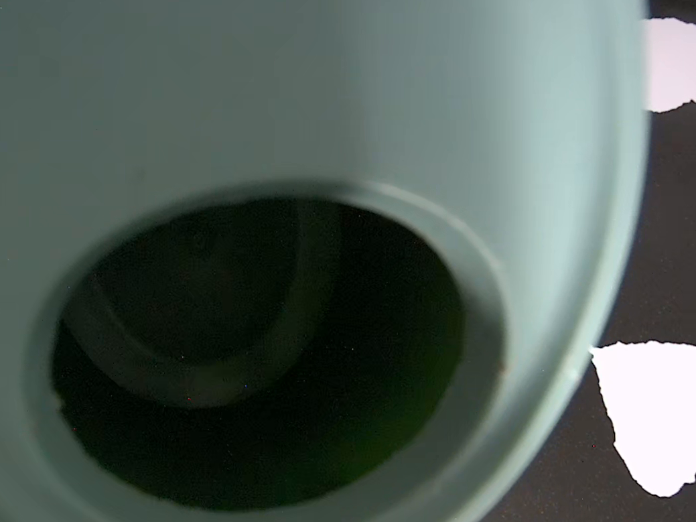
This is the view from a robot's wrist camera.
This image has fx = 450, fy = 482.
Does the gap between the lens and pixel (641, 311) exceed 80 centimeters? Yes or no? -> no
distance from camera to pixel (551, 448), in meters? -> 0.341 meters
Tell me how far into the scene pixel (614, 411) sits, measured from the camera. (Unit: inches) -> 13.9 inches
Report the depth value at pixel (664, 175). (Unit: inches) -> 16.0 inches
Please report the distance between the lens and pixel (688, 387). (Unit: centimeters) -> 36.2 centimeters
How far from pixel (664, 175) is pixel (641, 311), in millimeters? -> 103 millimeters
